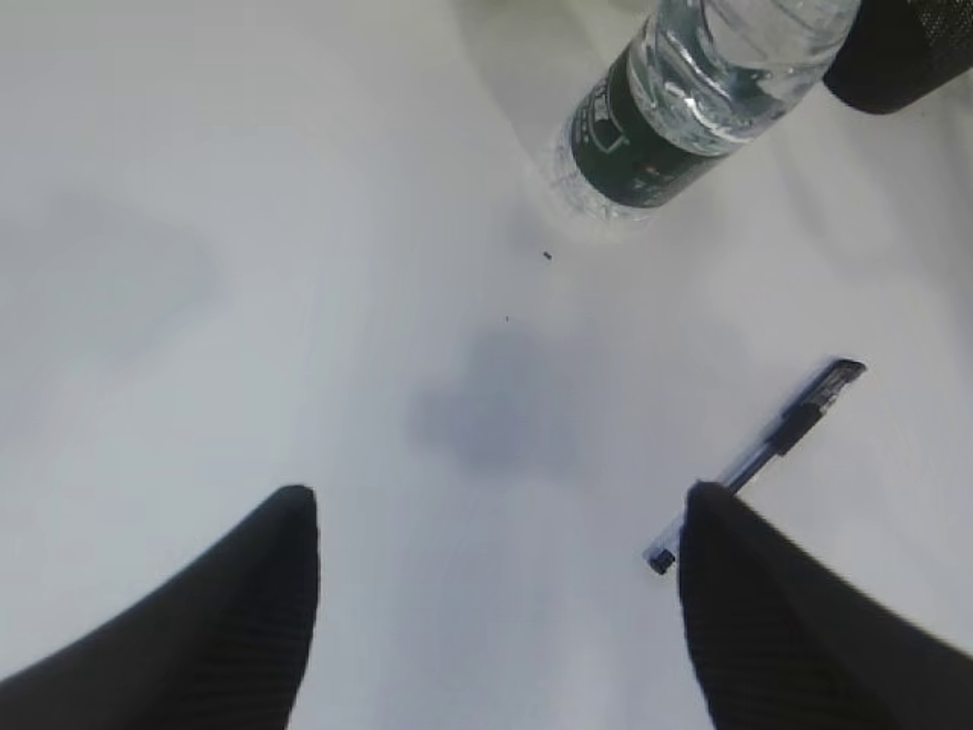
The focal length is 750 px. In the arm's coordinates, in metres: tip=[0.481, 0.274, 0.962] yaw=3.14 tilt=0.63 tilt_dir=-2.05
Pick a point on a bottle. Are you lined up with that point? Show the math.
Bottle: at (715, 69)
Spot straight below the gripper: (342, 499)
Error right in the image ~ 0.099 m
Error up in the image ~ 0.140 m
Image right, in the arm's axes = (cos(yaw), sin(yaw)) = (cos(3.14), sin(3.14)) = (-1.000, 0.002)
Image up, in the arm's axes = (-sin(yaw), cos(yaw)) = (-0.002, -1.000)
Move = error right * image right + error up * image up = 0.099 * (-1.000, 0.002) + 0.140 * (-0.002, -1.000) = (-0.099, -0.140) m
New position = tip + move = (0.481, 0.274) + (-0.099, -0.140) = (0.382, 0.134) m
Distance to move = sqrt((-0.099)**2 + (-0.140)**2) = 0.171 m
Lined up (within 0.02 m)? 0.171 >= 0.02, so no
